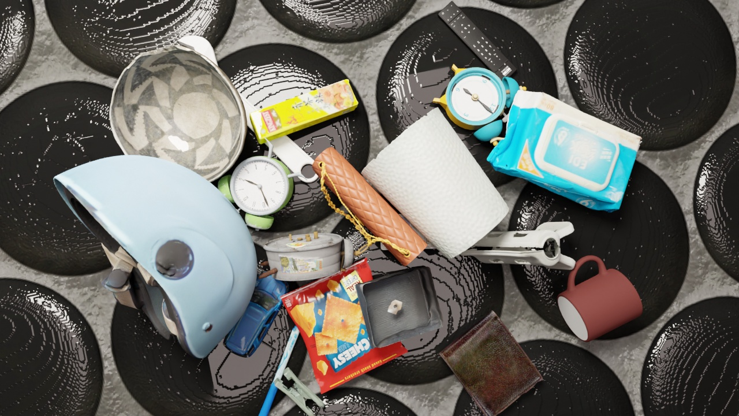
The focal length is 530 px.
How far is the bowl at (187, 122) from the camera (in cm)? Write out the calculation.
Edge pixels: (109, 116), (246, 116)
Actual size across the line of sight ≈ 18.1 cm
Apparent size = 246 − 109 = 137 px
Depth = focal length × actual size ÷ apparent size = 530 × 18.1 ÷ 137 = 70.0 cm
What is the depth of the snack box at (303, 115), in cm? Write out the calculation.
Edge pixels: (253, 129), (354, 93)
Actual size across the line of sight ≈ 14.9 cm
Apparent size = √((354 − 253)² + (129 − 93)²) = 107 px
Depth = focal length × actual size ÷ apparent size = 530 × 14.9 ÷ 107 = 73.8 cm
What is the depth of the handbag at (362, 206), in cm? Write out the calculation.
Edge pixels: (318, 154), (417, 256)
Actual size across the line of sight ≈ 18.6 cm
Apparent size = √((417 − 318)² + (256 − 154)²) = 142 px
Depth = focal length × actual size ÷ apparent size = 530 × 18.6 ÷ 142 = 69.4 cm
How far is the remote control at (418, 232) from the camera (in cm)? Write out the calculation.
Edge pixels: (379, 247), (435, 247)
Actual size across the line of sight ≈ 8.0 cm
Apparent size = 435 − 379 = 56 px
Depth = focal length × actual size ÷ apparent size = 530 × 8.0 ÷ 56 = 75.7 cm
